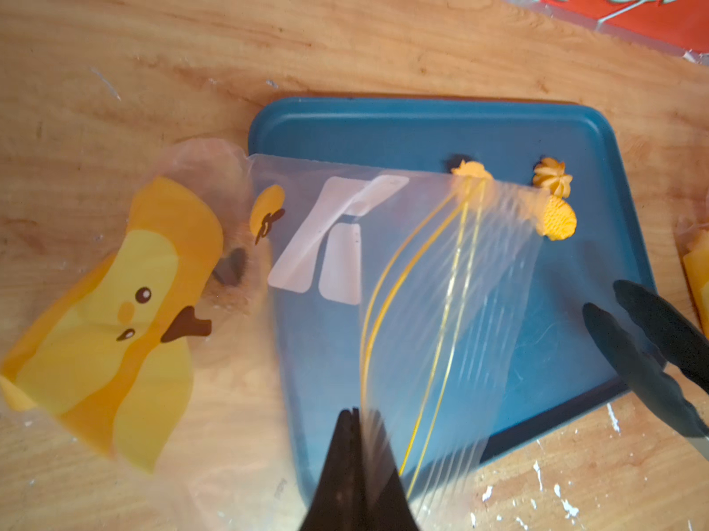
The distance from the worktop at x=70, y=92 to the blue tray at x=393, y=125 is 21.4 cm.
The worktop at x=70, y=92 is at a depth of 18.4 cm.
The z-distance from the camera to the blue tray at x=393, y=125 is 24.4 cm.
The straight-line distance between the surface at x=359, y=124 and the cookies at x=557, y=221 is 19.5 cm.
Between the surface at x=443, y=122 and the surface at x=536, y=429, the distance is 25.6 cm.
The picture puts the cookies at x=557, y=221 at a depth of 26.5 cm.
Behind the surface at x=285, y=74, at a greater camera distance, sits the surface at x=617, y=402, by 5.9 cm.
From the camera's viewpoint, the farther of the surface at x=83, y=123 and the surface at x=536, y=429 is the surface at x=536, y=429.
